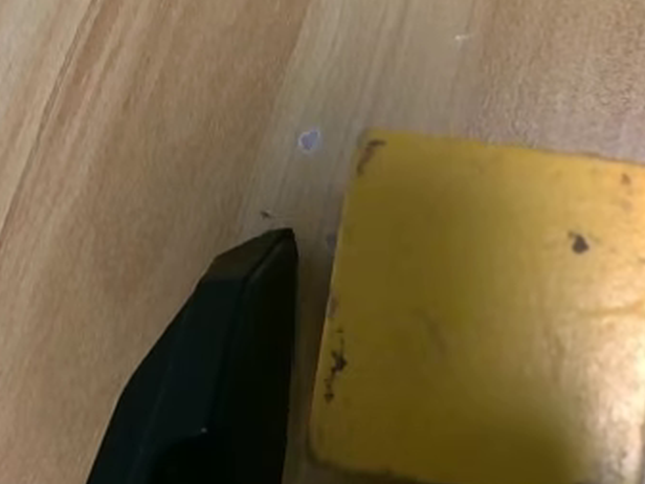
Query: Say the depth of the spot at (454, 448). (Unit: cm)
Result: 8.9 cm.
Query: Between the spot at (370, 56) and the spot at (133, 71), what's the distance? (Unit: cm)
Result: 4.3 cm.
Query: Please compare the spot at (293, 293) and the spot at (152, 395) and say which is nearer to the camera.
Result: The spot at (152, 395).
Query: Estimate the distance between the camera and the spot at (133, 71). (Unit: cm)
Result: 14.0 cm.
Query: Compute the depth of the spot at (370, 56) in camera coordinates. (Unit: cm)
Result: 13.3 cm.
